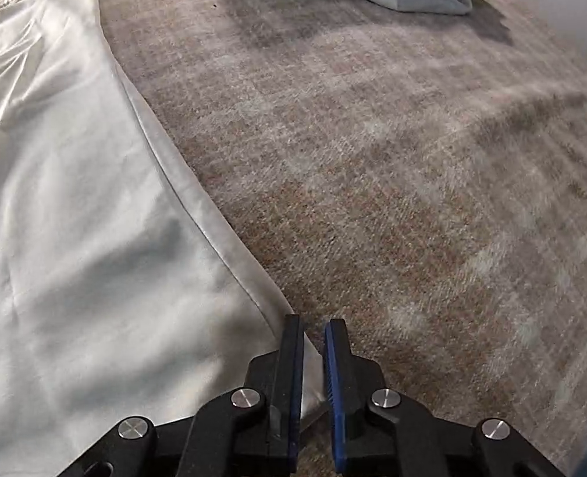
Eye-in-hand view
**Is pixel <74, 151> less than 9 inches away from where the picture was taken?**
yes

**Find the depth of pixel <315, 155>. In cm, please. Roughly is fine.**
Pixel <315, 155> sits about 17 centimeters away.

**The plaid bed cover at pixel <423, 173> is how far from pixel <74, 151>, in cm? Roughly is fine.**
Close to 17 centimeters.

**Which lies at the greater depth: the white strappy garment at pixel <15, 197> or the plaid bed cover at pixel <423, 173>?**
the plaid bed cover

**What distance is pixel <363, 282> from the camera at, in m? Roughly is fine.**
0.14 meters, roughly.

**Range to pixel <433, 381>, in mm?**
128 millimeters, roughly.

